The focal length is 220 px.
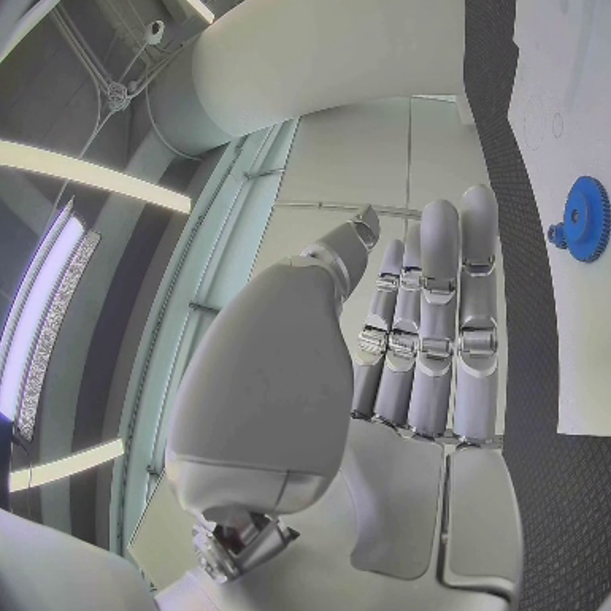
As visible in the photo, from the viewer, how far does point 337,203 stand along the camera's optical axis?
4.159 ft

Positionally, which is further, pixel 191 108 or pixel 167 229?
pixel 167 229

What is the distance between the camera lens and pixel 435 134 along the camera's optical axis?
1.083 meters

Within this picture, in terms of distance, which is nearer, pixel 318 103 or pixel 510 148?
pixel 510 148

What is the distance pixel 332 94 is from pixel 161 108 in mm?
1342

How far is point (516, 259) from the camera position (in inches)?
8.43

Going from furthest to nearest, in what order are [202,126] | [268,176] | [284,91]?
1. [268,176]
2. [202,126]
3. [284,91]

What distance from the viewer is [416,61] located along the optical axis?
25.29 inches

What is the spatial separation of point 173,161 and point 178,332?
1216 mm

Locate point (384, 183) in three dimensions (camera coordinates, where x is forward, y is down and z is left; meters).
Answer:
(1.165, -0.591, -0.468)

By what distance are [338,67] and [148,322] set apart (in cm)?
186.8

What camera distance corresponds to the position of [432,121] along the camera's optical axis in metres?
1.110

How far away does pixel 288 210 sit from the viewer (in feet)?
4.636

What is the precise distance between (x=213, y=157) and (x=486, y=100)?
1956 mm

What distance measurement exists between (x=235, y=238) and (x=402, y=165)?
1.335 m

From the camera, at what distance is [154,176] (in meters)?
1.513

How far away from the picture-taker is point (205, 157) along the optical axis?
67.03 inches

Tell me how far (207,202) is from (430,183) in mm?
1677

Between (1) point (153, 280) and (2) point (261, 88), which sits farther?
(1) point (153, 280)

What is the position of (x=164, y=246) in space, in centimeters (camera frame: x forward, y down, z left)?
(160.7, -37.8, 119.7)

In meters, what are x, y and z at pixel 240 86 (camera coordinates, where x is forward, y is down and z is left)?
(1.035, -1.051, 0.428)

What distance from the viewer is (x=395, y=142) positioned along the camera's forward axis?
3.908 feet

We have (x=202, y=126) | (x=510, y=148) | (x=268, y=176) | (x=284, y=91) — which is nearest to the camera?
(x=510, y=148)
